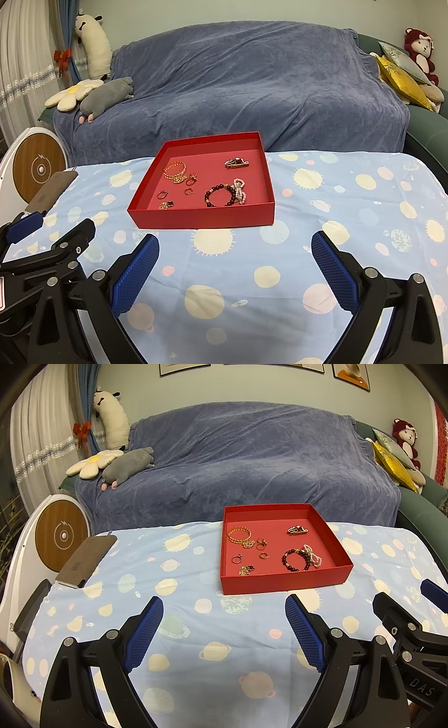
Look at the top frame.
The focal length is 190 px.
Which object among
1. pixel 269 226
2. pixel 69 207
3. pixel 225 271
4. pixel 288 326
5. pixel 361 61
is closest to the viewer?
pixel 288 326

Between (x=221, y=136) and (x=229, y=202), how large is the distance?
185 millimetres

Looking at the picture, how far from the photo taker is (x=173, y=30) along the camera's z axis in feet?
3.764

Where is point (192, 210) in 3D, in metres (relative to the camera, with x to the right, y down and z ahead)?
(-0.047, 0.042, 0.279)

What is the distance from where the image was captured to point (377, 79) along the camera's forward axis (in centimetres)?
87.3

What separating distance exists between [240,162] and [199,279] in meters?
0.267

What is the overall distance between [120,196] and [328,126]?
86.9cm

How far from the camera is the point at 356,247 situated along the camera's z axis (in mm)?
233

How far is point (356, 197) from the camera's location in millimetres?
310

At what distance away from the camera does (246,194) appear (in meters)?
0.357

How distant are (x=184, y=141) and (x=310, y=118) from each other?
0.611 m

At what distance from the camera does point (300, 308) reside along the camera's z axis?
18.8 cm

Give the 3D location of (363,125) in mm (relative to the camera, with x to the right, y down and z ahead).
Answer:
(684, -278, 743)

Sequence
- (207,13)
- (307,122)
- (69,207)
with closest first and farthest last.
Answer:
(69,207) → (307,122) → (207,13)

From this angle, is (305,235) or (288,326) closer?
(288,326)

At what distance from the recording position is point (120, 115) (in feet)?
3.063

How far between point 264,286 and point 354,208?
8.46 inches

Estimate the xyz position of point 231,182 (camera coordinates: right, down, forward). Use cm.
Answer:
(1.6, 0.0, 39.1)

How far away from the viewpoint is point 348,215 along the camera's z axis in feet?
0.920

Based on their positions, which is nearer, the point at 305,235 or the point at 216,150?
the point at 305,235

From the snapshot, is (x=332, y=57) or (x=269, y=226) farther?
(x=332, y=57)

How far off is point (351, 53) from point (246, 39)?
2.604ft

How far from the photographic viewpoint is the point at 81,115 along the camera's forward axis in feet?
3.257
